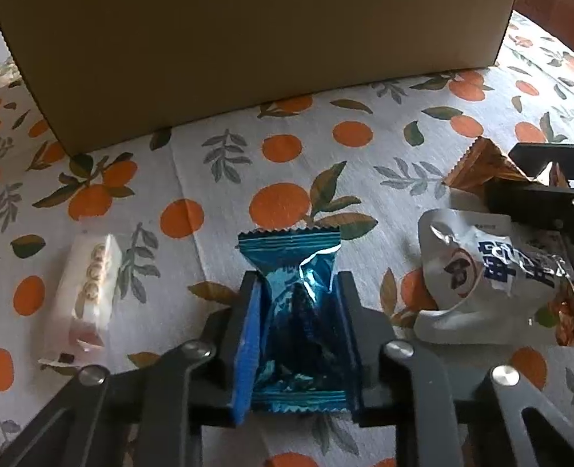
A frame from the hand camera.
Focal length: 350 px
- The spot at pixel (190, 150) and the spot at pixel (201, 224): which one is nearer to the camera?
- I'd say the spot at pixel (201, 224).
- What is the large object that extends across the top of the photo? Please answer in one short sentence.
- It is a brown cardboard box.
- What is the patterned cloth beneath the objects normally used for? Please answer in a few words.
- Covering and protecting a table.
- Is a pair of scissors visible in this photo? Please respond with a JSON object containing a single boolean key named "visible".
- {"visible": false}
- Measure the straight-line distance from the blue foil snack packet at pixel (297, 317) to the large brown cardboard box at pixel (257, 8).
- Best guess: 5.2 inches.
- quick check: the orange-print tablecloth at pixel (246, 168) or the small white wrapped snack at pixel (86, 288) closer to cam?
- The nearer one is the small white wrapped snack.
- As seen in the photo, which lies farther from the camera: the blue foil snack packet at pixel (297, 317) or the large brown cardboard box at pixel (257, 8)?
- That's the large brown cardboard box.
